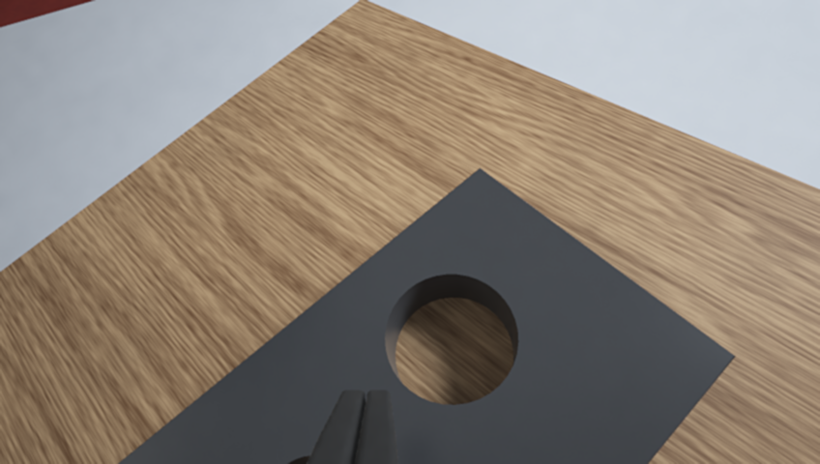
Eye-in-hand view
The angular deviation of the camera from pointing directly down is 32°.
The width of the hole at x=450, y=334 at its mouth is 1.8 inches.
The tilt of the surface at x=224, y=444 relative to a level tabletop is 0°.
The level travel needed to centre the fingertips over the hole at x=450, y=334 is 1.4 inches.
